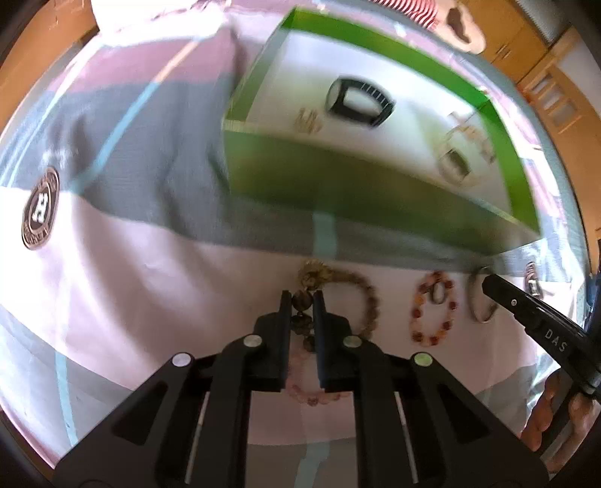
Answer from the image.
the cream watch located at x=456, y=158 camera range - 19.7 cm
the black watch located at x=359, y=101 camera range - 20.6 cm
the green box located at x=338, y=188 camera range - 12.7 cm
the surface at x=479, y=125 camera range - 21.7 cm
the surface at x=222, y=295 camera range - 13.4 cm
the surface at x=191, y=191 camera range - 14.7 cm
